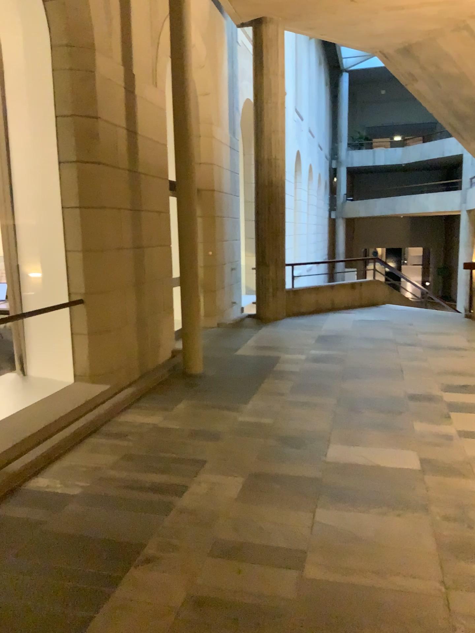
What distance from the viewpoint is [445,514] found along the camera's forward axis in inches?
110

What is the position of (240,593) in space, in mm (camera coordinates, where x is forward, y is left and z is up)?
(2209, -15, -1187)

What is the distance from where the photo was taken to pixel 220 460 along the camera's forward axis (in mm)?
3508

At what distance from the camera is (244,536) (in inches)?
103

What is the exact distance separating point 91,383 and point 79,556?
2.62 metres

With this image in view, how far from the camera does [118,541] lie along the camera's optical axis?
2.59 metres

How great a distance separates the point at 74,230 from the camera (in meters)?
4.80

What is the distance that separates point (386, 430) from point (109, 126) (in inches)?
138

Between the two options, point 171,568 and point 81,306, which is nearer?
point 171,568

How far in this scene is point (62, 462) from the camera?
3.50 metres

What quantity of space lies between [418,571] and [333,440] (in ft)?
4.87

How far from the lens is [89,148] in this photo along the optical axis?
474 centimetres

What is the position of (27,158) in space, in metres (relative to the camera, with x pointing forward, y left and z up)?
(4.62, 1.83, 1.32)

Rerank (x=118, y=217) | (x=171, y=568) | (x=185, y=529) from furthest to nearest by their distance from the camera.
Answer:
(x=118, y=217) > (x=185, y=529) > (x=171, y=568)

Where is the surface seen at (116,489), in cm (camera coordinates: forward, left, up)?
(312, 71, -106)

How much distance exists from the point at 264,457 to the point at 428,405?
168cm

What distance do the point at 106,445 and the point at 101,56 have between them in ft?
10.9

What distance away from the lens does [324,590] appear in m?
2.21

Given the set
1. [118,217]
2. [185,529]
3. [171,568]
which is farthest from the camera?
[118,217]

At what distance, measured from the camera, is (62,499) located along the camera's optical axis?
9.88 ft

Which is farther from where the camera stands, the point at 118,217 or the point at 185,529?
the point at 118,217

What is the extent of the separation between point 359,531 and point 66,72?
4.29 meters
